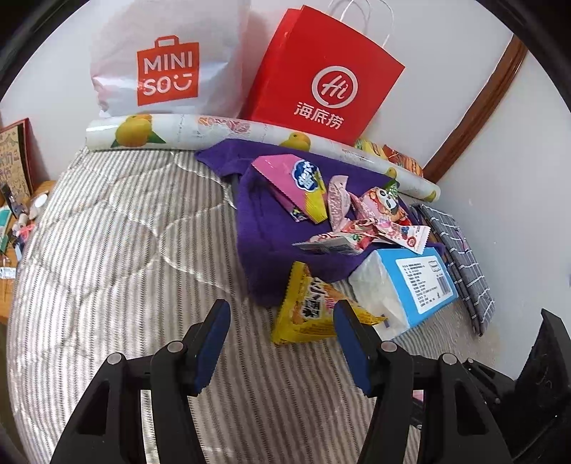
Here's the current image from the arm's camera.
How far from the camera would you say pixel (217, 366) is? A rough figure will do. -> approximately 15 centimetres
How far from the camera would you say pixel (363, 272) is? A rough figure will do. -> approximately 22 centimetres
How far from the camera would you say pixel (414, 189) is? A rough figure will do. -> approximately 50 centimetres
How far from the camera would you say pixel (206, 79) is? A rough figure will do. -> approximately 22 centimetres
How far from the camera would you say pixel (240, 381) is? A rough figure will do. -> approximately 14 centimetres
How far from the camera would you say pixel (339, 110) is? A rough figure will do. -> approximately 33 centimetres
